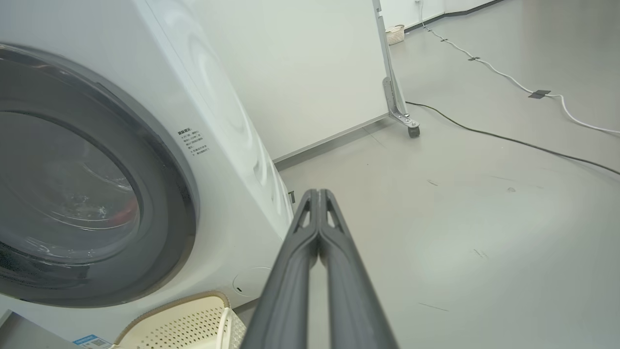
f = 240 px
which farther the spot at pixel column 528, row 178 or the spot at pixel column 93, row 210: The spot at pixel column 528, row 178
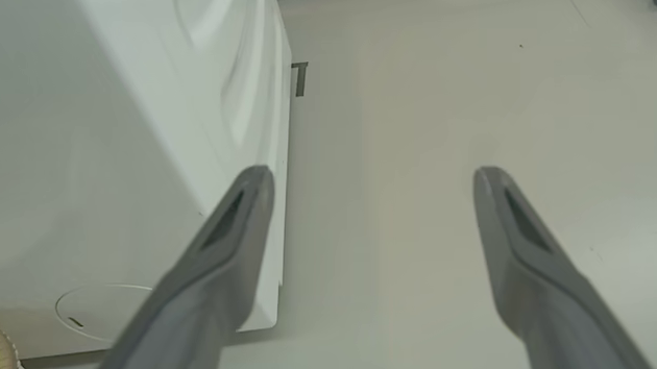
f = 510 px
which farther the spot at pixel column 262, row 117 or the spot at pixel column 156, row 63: The spot at pixel column 262, row 117
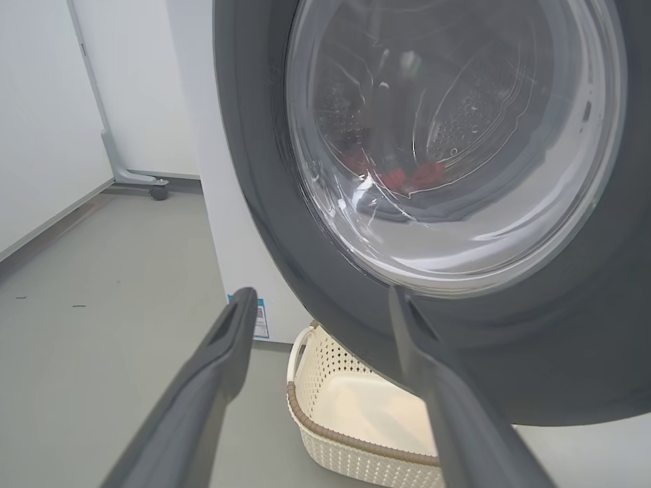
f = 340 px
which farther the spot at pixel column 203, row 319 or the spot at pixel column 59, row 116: The spot at pixel column 59, row 116
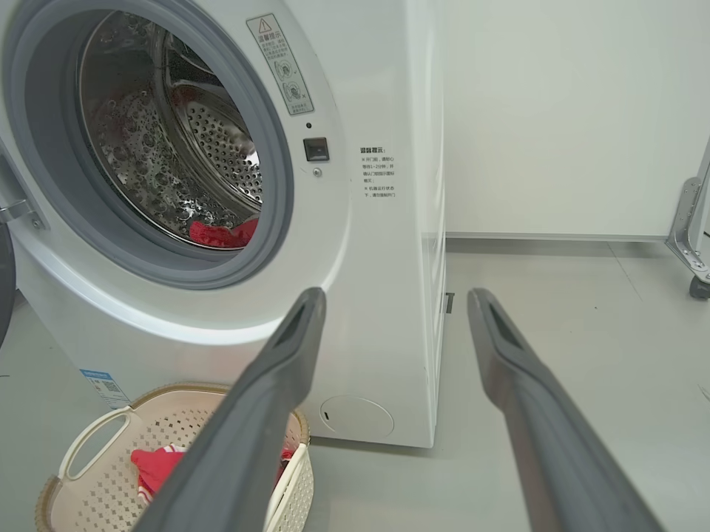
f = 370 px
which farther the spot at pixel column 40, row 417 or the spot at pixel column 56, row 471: The spot at pixel column 40, row 417
